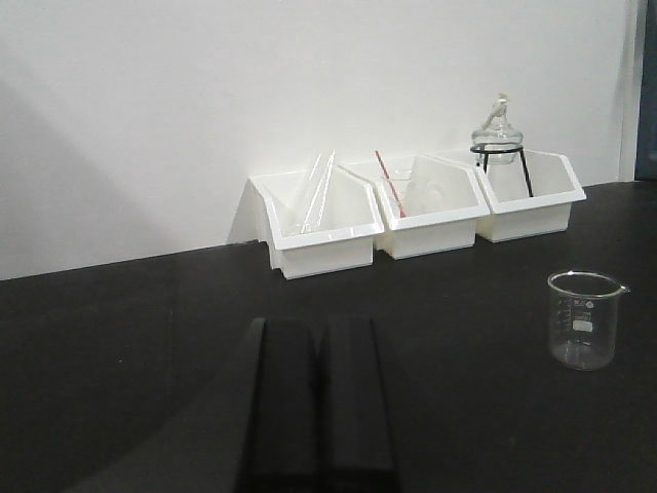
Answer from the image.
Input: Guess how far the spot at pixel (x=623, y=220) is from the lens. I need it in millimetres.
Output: ~810 millimetres.
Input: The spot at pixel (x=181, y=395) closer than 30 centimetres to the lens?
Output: Nope.
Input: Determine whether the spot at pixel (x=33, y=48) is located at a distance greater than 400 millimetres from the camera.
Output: Yep.
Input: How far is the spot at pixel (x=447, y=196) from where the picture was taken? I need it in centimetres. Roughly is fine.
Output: ~79 centimetres.
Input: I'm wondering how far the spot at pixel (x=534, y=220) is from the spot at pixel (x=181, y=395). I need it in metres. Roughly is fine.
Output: ~0.57 metres.
